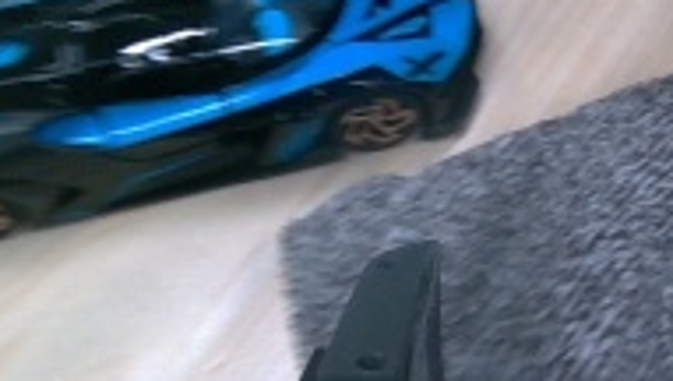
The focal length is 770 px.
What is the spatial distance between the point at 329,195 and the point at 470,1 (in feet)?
0.195

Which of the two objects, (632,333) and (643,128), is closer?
(632,333)

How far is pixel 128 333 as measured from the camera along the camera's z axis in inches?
6.85

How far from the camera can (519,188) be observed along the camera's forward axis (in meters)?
0.174

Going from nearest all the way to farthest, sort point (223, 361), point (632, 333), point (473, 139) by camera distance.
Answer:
point (632, 333)
point (223, 361)
point (473, 139)

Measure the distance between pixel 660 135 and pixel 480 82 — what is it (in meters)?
0.048

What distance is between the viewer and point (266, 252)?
18.0 centimetres

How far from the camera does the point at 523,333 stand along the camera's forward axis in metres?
0.148

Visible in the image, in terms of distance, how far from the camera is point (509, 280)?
0.520ft

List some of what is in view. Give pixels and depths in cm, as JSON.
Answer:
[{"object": "grey knitted cloth", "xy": [569, 273], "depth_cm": 15.7}]

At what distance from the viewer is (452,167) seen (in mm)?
183

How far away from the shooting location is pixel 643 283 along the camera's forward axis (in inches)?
6.08

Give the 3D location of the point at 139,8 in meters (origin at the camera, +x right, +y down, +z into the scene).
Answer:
(-0.041, -0.039, 0.180)

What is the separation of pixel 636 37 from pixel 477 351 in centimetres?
10.4

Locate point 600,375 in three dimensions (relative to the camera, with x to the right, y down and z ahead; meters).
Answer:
(0.050, 0.035, 0.138)

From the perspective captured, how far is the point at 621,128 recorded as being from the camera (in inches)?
7.06

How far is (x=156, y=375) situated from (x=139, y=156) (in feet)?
0.154
